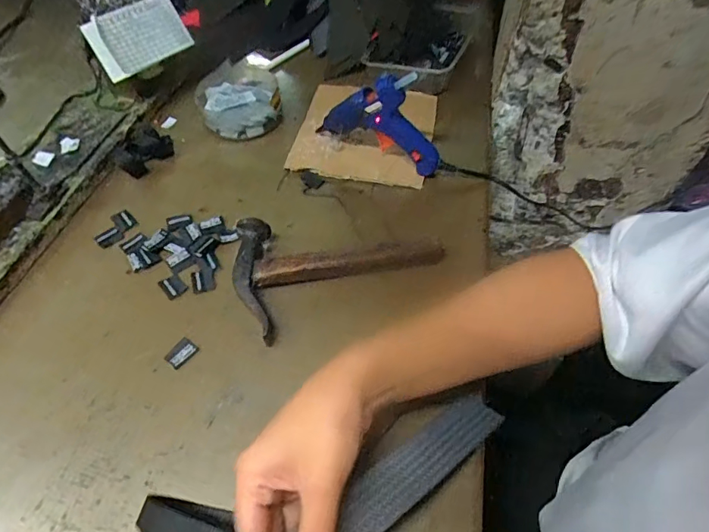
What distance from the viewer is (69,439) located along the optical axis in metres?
0.35

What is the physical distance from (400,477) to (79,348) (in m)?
0.28

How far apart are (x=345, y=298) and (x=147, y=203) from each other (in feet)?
0.79

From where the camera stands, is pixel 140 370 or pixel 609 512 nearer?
pixel 609 512

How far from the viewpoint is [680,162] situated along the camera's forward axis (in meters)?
0.49

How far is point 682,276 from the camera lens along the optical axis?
0.27 meters

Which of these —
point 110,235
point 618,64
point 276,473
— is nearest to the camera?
point 276,473

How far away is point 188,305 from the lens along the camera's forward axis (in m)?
0.42

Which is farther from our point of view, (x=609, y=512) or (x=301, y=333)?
(x=301, y=333)

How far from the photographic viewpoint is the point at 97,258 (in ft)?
1.50

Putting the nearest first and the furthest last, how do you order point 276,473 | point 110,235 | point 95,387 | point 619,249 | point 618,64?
point 276,473 → point 619,249 → point 95,387 → point 618,64 → point 110,235

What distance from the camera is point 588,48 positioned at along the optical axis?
421 mm

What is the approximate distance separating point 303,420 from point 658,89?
43.2cm

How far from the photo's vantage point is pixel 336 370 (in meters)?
0.28

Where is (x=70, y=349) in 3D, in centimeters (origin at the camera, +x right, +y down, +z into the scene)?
(-23.4, 6.9, 39.1)

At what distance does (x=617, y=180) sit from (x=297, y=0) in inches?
20.58

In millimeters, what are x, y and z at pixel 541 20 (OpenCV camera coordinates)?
(168, -220, 423)

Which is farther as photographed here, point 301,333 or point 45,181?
point 45,181

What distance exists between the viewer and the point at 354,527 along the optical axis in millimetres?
275

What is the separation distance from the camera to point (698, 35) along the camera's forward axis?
15.51 inches

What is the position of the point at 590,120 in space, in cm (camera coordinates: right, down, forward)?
(23.6, -14.5, 47.3)

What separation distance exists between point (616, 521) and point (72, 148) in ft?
1.97

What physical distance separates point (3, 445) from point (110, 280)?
0.506ft
